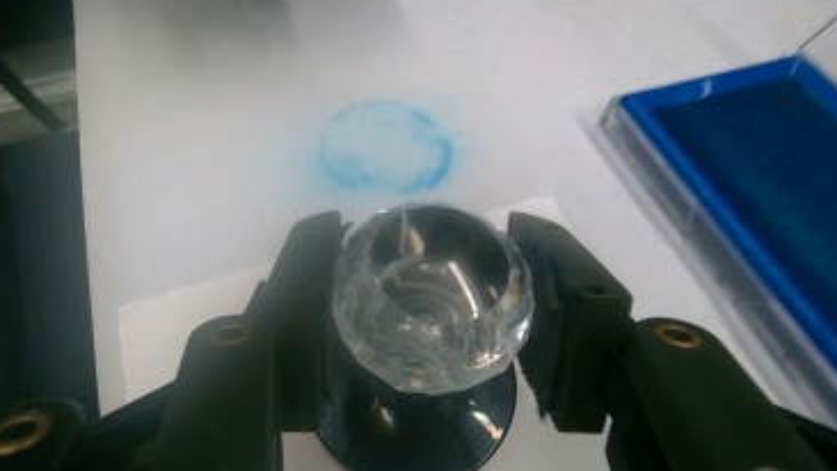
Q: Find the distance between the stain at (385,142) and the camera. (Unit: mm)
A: 186 millimetres.
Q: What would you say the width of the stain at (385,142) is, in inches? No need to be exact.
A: Somewhere near 2 inches.
